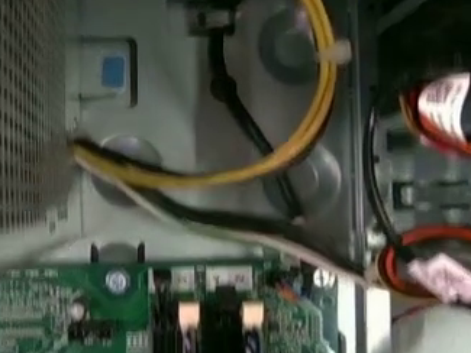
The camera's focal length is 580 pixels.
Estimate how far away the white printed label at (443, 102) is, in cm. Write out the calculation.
True size: about 1.4 cm
Edges: (441, 130), (445, 77)
Apparent size = sqrt((445 - 441)^2 + (130 - 77)^2) = 53 px
Distance = focal length * true size / apparent size = 580 * 1.4 / 53 = 15.3 cm
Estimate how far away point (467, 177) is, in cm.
21.4
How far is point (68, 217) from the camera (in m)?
0.17
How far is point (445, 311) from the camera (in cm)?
22.3
